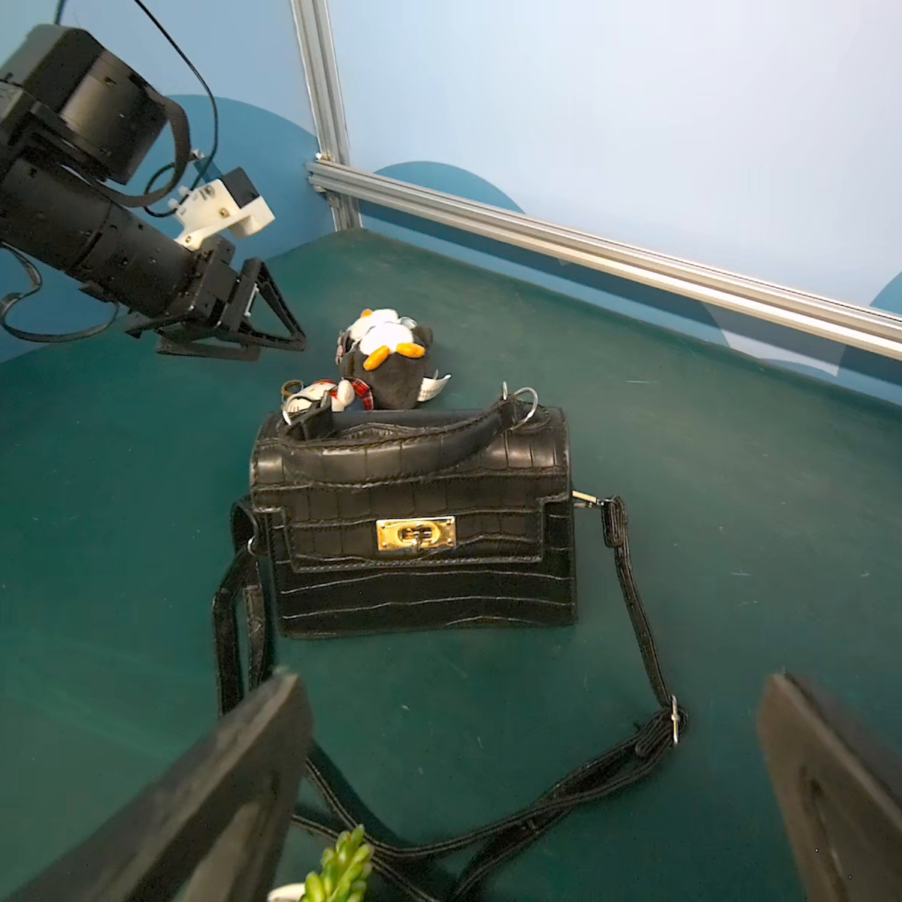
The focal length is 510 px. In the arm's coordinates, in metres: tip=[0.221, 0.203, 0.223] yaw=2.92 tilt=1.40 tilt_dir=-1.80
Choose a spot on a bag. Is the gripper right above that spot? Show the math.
Bag: pixel (406, 515)
Where the gripper would land: below the picture
Gap right in the picture ≈ -0.067 m
Gap up in the picture ≈ 0.161 m
Picture right, in the arm's axes = (cos(yaw), sin(yaw)) = (cos(2.92), sin(2.92)) = (-0.976, 0.220)
Picture up, in the arm's axes = (-sin(yaw), cos(yaw)) = (-0.220, -0.976)
Move = gap right × picture right + gap up × picture up = -0.067 × (-0.976, 0.220) + 0.161 × (-0.220, -0.976) = (0.030, -0.172) m
Target = tip + move = (0.221, 0.203) + (0.030, -0.172) = (0.251, 0.031) m
Distance to move = √(0.030² + (-0.172)²) = 0.175 m
Lined up (within 0.02 m)? 0.175 ≥ 0.02, so no
